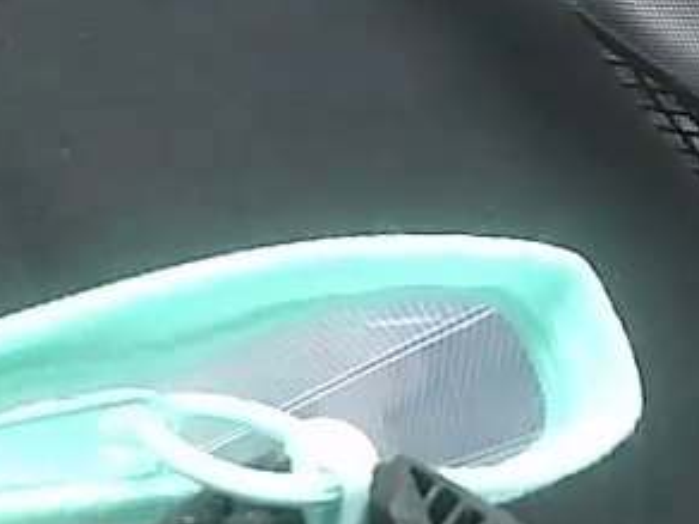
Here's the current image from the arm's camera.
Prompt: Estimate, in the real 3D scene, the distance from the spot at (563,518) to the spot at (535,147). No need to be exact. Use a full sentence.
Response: The segment joining the spot at (563,518) and the spot at (535,147) has a length of 7 in.

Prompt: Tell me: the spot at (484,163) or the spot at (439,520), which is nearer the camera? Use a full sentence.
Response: Between the spot at (484,163) and the spot at (439,520), the one that comes first in depth is the spot at (439,520).

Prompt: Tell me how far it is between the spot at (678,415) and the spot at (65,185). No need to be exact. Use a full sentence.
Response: The estimated distance from the spot at (65,185) to the spot at (678,415) is 10 in.

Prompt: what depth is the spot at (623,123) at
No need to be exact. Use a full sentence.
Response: Seen from the camera, the spot at (623,123) lies at a depth of 20 in.

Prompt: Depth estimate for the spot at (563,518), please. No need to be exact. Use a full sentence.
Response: The distance from the camera to the spot at (563,518) is 15 in.

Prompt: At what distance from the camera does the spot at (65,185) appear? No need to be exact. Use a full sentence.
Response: Looking through the camera, the spot at (65,185) is about 15 in away.

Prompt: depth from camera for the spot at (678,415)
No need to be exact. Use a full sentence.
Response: Along the camera's viewing axis, the spot at (678,415) is 17 in out.

